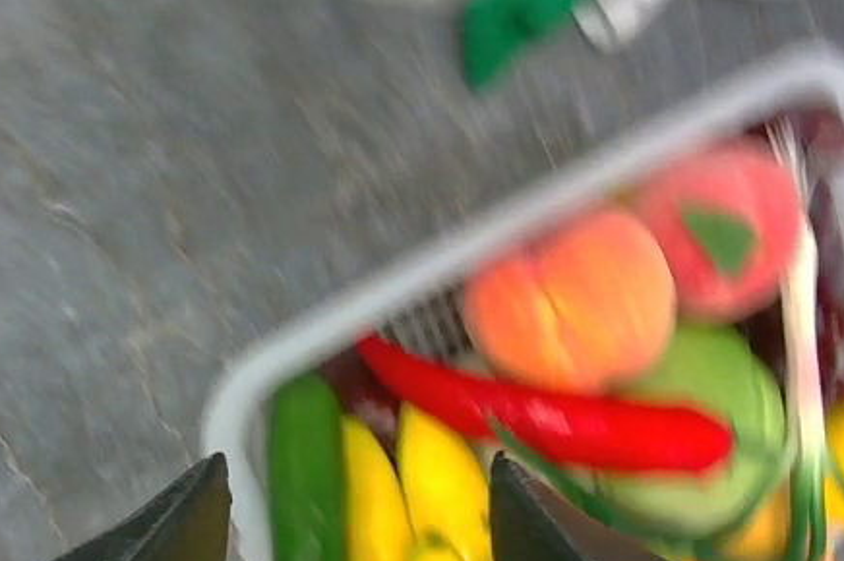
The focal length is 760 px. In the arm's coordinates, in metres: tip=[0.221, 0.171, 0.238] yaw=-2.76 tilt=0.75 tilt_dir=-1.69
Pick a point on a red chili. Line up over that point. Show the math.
Red chili: pixel (597, 432)
Spot straight below the gripper: (162, 316)
Gap right in the picture ≈ 0.133 m
Gap up in the picture ≈ -0.032 m
Picture right, in the arm's axes = (cos(yaw), sin(yaw)) = (cos(-2.76), sin(-2.76)) = (-0.928, -0.372)
Picture up, in the arm's axes = (-sin(yaw), cos(yaw)) = (0.372, -0.928)
Move = gap right * picture right + gap up * picture up = 0.133 * (-0.928, -0.372) + (-0.032) * (0.372, -0.928) = (-0.135, -0.020) m
New position = tip + move = (0.221, 0.171) + (-0.135, -0.020) = (0.086, 0.151) m
Length of the move = sqrt((-0.135)^2 + (-0.020)^2) = 0.136 m
Already lined up (within 0.02 m)? 0.136 >= 0.02, so no
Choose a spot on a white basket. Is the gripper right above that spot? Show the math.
White basket: pixel (403, 296)
Spot straight below the gripper: (162, 316)
Gap right in the picture ≈ 0.071 m
Gap up in the picture ≈ 0.018 m
Picture right, in the arm's axes = (cos(yaw), sin(yaw)) = (cos(-2.76), sin(-2.76)) = (-0.928, -0.372)
Picture up, in the arm's axes = (-sin(yaw), cos(yaw)) = (0.372, -0.928)
Move = gap right * picture right + gap up * picture up = 0.071 * (-0.928, -0.372) + 0.018 * (0.372, -0.928) = (-0.059, -0.043) m
New position = tip + move = (0.221, 0.171) + (-0.059, -0.043) = (0.162, 0.128) m
Length of the move = sqrt((-0.059)^2 + (-0.043)^2) = 0.073 m
Lined up (within 0.02 m)? 0.073 >= 0.02, so no
